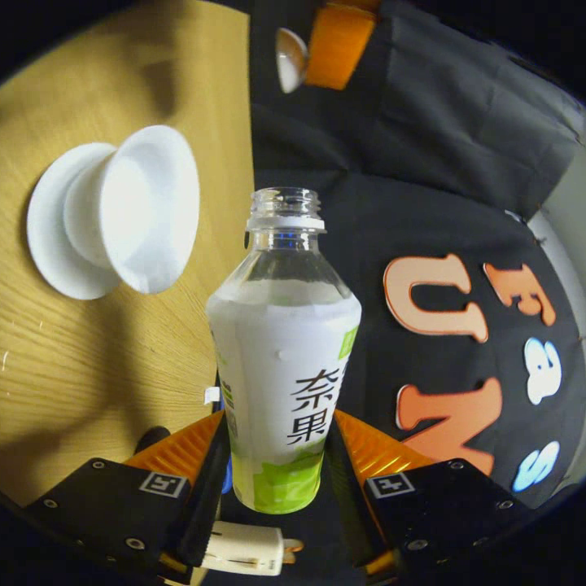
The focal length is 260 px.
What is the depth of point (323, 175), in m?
0.763
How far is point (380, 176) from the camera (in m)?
0.786
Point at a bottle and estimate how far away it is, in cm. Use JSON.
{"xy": [283, 308], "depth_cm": 7.8}
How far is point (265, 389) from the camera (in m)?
0.083
